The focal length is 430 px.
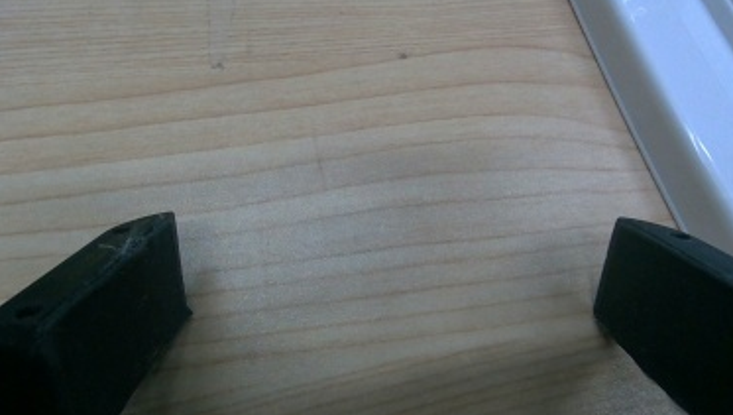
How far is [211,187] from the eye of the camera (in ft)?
0.353

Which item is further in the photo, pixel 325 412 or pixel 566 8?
pixel 566 8

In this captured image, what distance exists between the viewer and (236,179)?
0.357 feet

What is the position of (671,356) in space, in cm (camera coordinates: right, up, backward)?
(4.8, -2.4, -6.8)

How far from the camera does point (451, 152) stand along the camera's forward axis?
0.115 meters

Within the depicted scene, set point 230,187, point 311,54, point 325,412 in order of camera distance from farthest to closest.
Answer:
point 311,54 > point 230,187 > point 325,412

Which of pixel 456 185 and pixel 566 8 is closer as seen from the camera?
pixel 456 185

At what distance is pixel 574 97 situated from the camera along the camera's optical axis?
0.410 ft

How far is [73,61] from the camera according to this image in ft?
0.405

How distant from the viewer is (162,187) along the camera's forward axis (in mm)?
107

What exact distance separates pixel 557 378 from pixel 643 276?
3.1 cm

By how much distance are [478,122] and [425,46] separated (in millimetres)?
31

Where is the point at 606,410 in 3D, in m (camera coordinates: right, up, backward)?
(0.050, -0.042, -0.089)

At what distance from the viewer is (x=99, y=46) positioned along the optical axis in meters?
0.127

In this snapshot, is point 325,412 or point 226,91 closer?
point 325,412

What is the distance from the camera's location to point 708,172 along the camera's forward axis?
105mm

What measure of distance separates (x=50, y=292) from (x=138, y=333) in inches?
0.63

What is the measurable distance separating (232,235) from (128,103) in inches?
2.07

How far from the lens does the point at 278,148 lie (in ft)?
0.372

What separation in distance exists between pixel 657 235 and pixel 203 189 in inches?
3.81

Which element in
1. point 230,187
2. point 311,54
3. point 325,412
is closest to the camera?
point 325,412

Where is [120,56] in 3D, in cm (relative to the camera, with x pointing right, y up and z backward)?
(-7.4, 4.5, -12.5)

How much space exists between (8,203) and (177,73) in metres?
0.055
